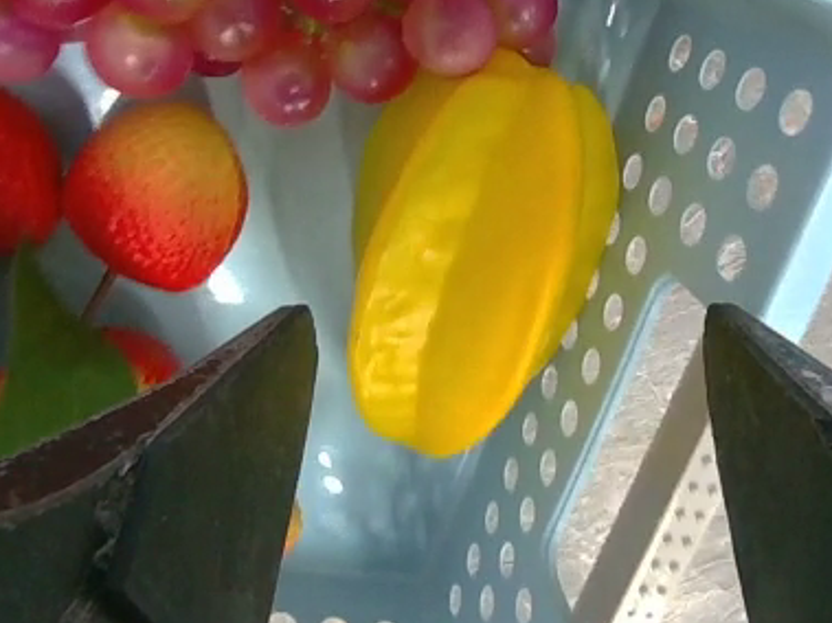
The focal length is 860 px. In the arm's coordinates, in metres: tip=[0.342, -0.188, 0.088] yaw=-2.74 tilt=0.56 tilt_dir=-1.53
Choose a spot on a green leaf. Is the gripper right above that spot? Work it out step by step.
Green leaf: at (69, 374)
Spot straight below the gripper: (483, 271)
Error right in the picture ≈ -0.074 m
Error up in the picture ≈ -0.008 m
Picture right, in the arm's axes = (cos(yaw), sin(yaw)) = (cos(-2.74), sin(-2.74)) = (-0.920, -0.391)
Picture up, in the arm's axes = (-sin(yaw), cos(yaw)) = (0.391, -0.920)
Move = error right · picture right + error up · picture up = -0.074 · (-0.920, -0.391) + (-0.008) · (0.391, -0.920) = (0.065, 0.036) m
New position = tip + move = (0.342, -0.188) + (0.065, 0.036) = (0.407, -0.152) m
Distance to move = √(0.065² + 0.036²) = 0.074 m
Lined up (within 0.02 m)? 0.074 ≥ 0.02, so no
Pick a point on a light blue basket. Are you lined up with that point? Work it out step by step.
Light blue basket: at (751, 66)
Spot straight below the gripper: (483, 271)
Error right in the picture ≈ 0.055 m
Error up in the picture ≈ 0.037 m
Picture right, in the arm's axes = (cos(yaw), sin(yaw)) = (cos(-2.74), sin(-2.74)) = (-0.920, -0.391)
Picture up, in the arm's axes = (-sin(yaw), cos(yaw)) = (0.391, -0.920)
Move = error right · picture right + error up · picture up = 0.055 · (-0.920, -0.391) + 0.037 · (0.391, -0.920) = (-0.036, -0.056) m
New position = tip + move = (0.342, -0.188) + (-0.036, -0.056) = (0.306, -0.244) m
Distance to move = √((-0.036)² + (-0.056)²) = 0.067 m
Lined up (within 0.02 m)? 0.067 ≥ 0.02, so no
